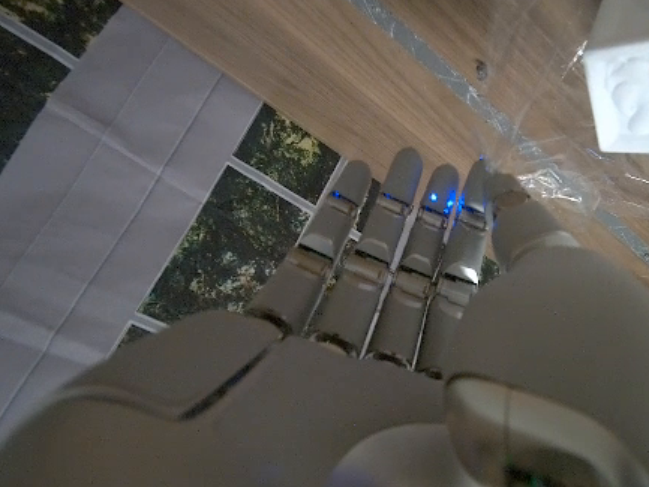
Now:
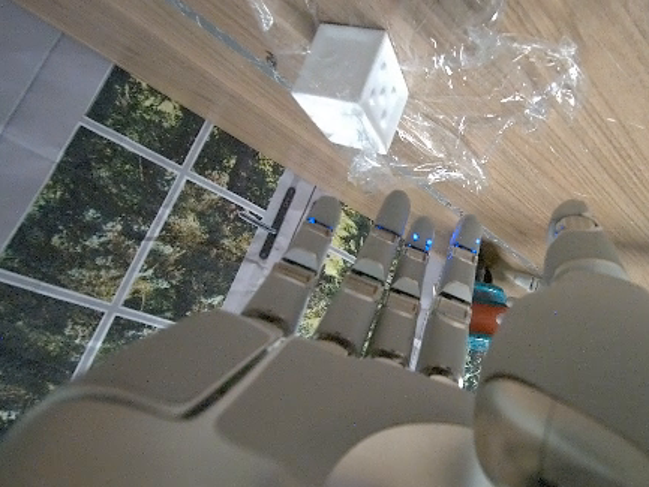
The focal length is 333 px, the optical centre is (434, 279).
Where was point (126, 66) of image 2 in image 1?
[274, 103]
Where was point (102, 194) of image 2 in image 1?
[240, 236]
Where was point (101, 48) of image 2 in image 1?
[254, 85]
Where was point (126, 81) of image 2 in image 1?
[272, 119]
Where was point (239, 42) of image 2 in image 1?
[438, 52]
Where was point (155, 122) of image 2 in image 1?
[294, 160]
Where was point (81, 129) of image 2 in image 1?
[228, 169]
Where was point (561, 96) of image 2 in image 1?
out of view
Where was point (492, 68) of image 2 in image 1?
out of view
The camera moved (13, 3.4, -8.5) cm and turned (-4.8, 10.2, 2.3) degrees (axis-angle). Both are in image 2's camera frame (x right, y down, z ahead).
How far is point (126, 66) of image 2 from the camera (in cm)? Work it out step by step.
In image 1: (274, 103)
Lens distortion: small, but non-square pixels can throw off triangulation
Depth ≈ 43.3 cm
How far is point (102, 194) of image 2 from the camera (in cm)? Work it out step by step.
In image 1: (240, 236)
Lens distortion: small
With the camera's turn undone = (240, 236) rotated by (4.8, -10.2, -2.3) degrees = (144, 210)
Disparity in x = 144 - 102 = 42 px
Pixels from centre = 144 - 434 = -290 px
Depth = (focal length * move right - pixels from centre * move ahead) / disparity = (333 * 13 - (-290) * (-8.5)) / 42 = (4329 - 2465) / 42 = 1864 / 42 = 44.4 cm
